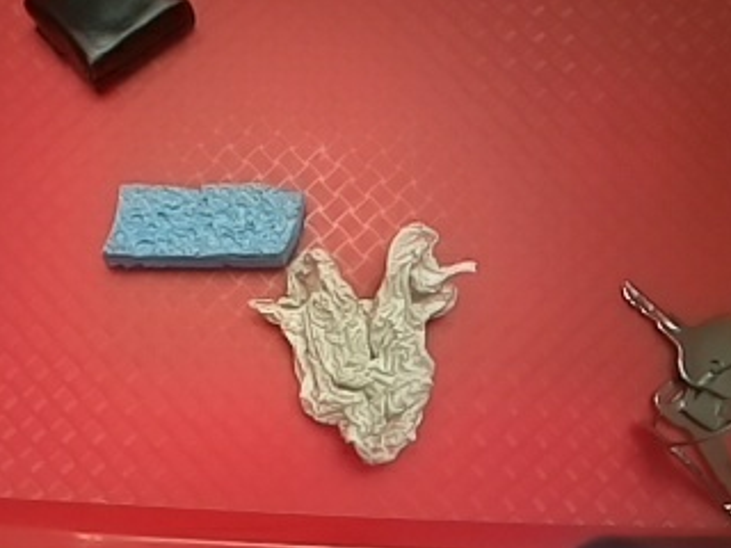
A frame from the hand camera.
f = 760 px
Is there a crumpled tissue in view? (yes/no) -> Yes
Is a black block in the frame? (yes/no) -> Yes
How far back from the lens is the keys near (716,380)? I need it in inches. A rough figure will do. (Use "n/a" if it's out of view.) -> 12
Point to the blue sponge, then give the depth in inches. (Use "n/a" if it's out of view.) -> (204,222), 11 inches
